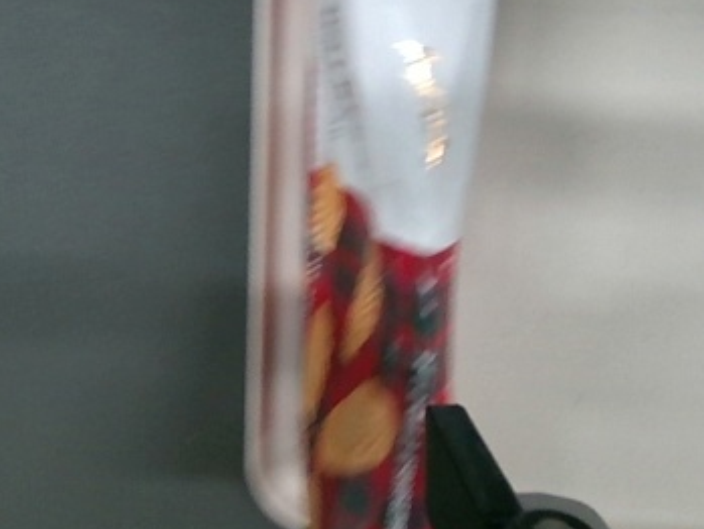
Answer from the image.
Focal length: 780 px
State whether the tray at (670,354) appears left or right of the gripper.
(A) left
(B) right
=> (B)
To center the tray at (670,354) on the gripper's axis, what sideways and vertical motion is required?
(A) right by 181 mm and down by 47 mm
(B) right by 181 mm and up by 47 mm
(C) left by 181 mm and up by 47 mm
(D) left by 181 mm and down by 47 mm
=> (A)
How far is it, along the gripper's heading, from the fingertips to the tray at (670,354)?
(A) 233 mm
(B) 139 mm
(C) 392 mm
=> (B)
